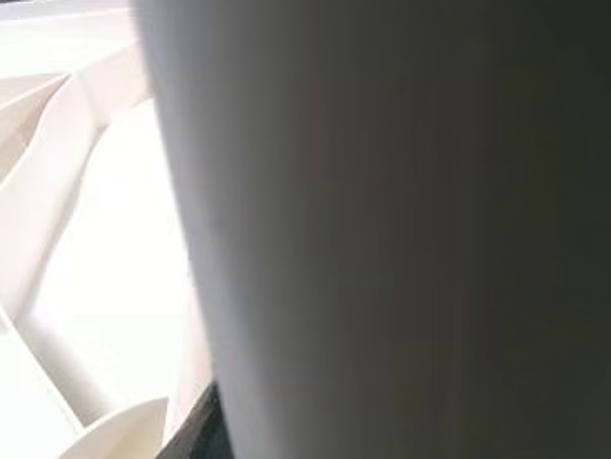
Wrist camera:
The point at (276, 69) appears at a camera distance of 1.8 in.
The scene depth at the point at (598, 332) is 1.8 in.
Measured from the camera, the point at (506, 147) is 1.7 in away.
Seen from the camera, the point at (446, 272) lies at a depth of 1.8 in.
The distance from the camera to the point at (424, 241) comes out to 1.8 in.
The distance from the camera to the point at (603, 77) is 1.6 in.
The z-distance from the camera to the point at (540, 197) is 1.7 in.
